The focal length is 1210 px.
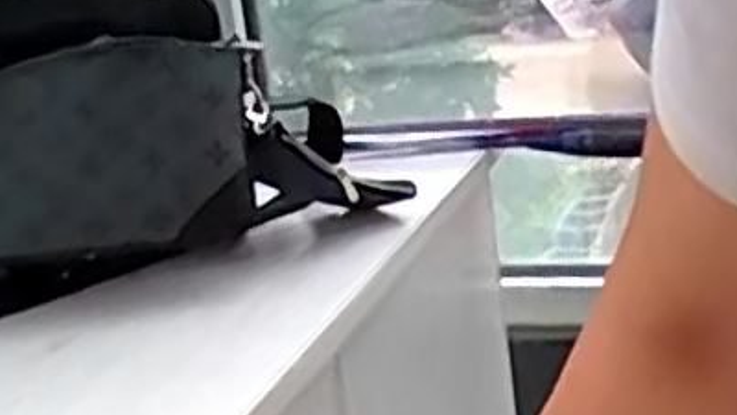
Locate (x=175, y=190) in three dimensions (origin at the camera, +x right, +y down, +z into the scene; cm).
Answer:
(-11.6, -1.0, 73.2)

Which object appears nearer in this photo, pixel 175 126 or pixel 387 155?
pixel 175 126

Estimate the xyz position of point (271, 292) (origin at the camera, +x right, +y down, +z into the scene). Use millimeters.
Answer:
(-59, 52, 739)

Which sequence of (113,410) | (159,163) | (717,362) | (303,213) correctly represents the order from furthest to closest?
1. (303,213)
2. (159,163)
3. (113,410)
4. (717,362)

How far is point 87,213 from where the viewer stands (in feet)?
2.44

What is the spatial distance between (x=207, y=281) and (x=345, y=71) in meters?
2.13

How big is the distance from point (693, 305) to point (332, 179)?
0.43m

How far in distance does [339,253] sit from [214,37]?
0.542ft

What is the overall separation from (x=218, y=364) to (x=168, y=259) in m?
0.16

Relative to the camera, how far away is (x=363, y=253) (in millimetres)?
787

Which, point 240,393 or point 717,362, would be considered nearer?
point 717,362

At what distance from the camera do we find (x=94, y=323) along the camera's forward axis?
2.409 ft

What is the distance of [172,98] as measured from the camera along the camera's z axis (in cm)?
75.1

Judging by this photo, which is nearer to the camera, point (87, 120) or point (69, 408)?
point (69, 408)

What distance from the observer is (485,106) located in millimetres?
2748

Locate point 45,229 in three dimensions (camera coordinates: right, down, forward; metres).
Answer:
(-0.198, 0.014, 0.739)

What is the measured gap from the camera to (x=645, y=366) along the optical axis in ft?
1.28

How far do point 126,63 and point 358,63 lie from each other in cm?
215.5

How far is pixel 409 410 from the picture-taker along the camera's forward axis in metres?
0.89

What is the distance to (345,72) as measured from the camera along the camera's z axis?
2.89 m

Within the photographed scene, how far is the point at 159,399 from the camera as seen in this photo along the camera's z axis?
0.63m

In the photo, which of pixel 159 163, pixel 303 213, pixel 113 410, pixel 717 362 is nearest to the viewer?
pixel 717 362

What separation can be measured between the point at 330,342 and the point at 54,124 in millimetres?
224
